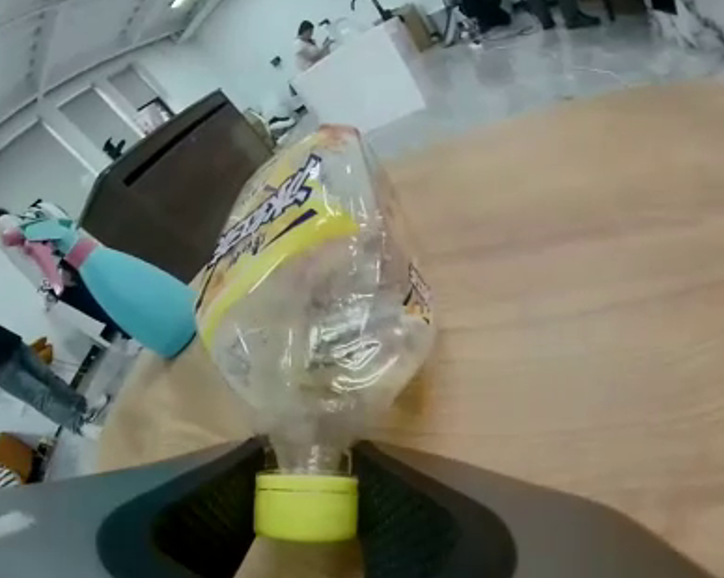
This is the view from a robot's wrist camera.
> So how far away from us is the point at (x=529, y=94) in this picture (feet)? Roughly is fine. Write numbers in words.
four feet
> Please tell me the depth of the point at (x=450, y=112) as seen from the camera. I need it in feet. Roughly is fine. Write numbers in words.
five feet
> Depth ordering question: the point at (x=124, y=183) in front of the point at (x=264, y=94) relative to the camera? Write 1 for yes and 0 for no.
1
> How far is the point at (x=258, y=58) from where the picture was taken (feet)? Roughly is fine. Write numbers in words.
thirteen feet
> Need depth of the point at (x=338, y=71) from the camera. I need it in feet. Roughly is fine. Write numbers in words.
five feet
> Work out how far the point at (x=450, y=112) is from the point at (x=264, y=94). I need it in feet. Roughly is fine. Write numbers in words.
fifteen feet
